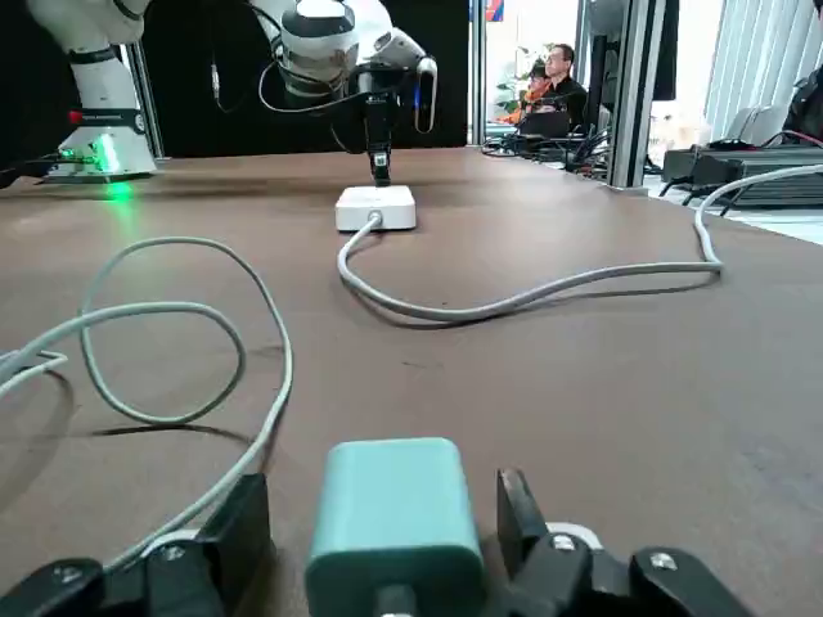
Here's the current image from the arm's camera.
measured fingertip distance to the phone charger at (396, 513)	3.4 cm
